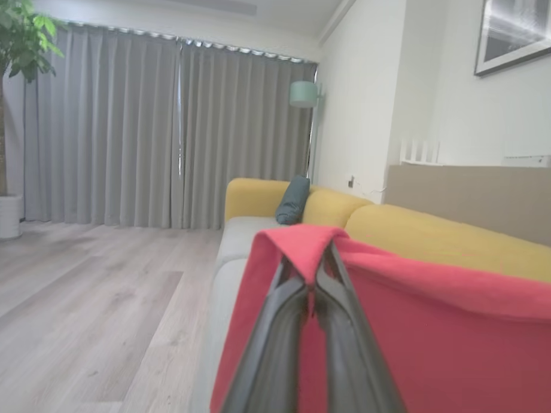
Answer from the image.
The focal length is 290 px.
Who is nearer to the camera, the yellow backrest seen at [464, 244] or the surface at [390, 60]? The yellow backrest seen at [464, 244]
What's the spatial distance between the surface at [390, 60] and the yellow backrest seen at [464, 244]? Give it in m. 1.453 meters
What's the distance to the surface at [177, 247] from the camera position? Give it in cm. 279.4 centimeters
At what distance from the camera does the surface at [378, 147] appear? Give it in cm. 182.3 centimeters
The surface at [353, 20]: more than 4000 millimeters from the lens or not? No
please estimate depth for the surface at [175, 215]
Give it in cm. 355.9 centimeters
